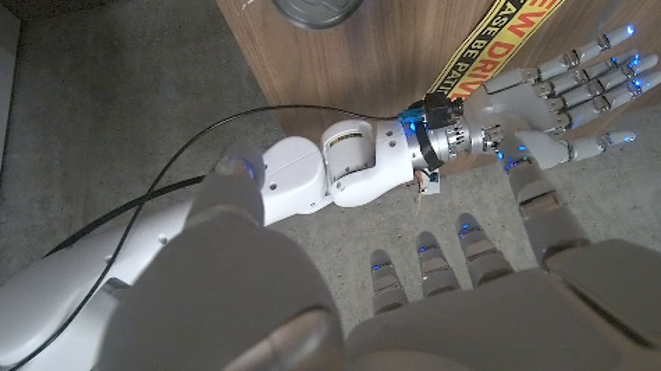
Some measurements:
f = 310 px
the yellow sticker seen at column 512, row 24 z distance from camera ... 39 centimetres.
the yellow sticker seen at column 512, row 24 / point column 311, row 223 distance ... 56 centimetres.
deeper object, point column 311, row 223 vs point column 260, row 13 ... Point column 311, row 223.
point column 375, row 96 camera distance ... 46 centimetres.
front-most of point column 542, row 14, point column 298, row 18 ... Point column 298, row 18.
Euclidean distance point column 625, row 13 to point column 542, row 14 ... 15 centimetres.
camera-to-point column 651, row 4 distance ... 41 centimetres.
